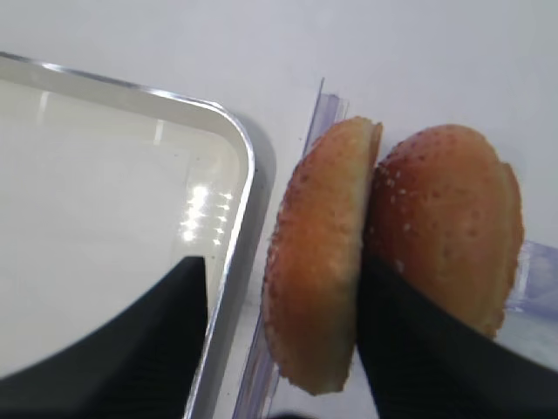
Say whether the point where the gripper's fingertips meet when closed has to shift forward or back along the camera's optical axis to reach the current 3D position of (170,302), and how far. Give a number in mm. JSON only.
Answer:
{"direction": "back", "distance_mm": 32}

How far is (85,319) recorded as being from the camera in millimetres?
215

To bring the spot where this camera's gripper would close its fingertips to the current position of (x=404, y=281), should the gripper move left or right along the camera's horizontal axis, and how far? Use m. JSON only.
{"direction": "right", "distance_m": 0.029}

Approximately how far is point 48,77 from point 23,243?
0.084 m

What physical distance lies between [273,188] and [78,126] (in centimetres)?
10.4

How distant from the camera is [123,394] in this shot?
0.061 metres

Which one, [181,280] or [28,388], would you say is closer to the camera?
[28,388]

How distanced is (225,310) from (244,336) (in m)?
0.016

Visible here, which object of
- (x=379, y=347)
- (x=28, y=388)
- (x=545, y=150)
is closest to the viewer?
(x=28, y=388)

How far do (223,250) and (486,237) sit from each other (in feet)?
0.426

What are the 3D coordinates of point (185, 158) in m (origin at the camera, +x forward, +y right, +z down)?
(0.215, -0.049, -0.019)

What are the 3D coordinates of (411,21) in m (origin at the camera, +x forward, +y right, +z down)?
(0.213, 0.064, -0.087)

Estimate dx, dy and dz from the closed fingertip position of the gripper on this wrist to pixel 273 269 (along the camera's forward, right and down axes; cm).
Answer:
(0.2, -0.2, -0.4)

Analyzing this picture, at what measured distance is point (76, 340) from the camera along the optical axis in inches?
8.46

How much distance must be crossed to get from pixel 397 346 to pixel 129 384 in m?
0.051

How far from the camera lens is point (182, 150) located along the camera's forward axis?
8.48 inches

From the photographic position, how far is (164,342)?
0.083 m

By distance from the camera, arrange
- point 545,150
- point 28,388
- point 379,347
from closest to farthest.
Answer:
point 28,388, point 379,347, point 545,150

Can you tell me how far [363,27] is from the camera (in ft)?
0.705

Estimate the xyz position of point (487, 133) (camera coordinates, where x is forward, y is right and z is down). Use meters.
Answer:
(0.207, 0.100, -0.030)

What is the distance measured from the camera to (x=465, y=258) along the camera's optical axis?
0.116 metres

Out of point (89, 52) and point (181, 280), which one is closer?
point (181, 280)

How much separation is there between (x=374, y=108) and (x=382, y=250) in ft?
0.327

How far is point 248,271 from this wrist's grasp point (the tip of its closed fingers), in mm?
94

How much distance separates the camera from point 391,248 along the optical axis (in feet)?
0.431

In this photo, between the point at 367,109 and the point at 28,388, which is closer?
the point at 28,388

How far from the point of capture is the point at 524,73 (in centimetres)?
20.6
